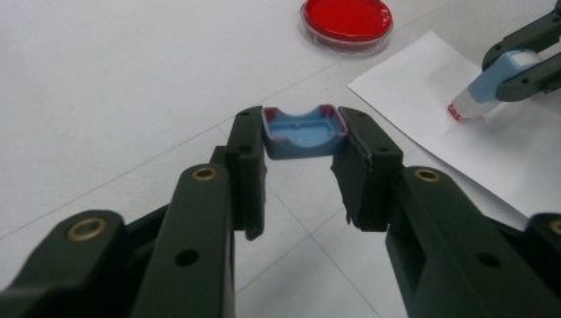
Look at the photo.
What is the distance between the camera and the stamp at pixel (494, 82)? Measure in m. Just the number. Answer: 0.174
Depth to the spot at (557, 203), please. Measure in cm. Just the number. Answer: 16.9
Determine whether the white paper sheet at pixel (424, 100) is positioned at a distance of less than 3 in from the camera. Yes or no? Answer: No
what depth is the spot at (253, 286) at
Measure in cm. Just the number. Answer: 13.6
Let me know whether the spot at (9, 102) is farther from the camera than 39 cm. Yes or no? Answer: No
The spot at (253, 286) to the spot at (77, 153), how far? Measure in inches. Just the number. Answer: 5.2
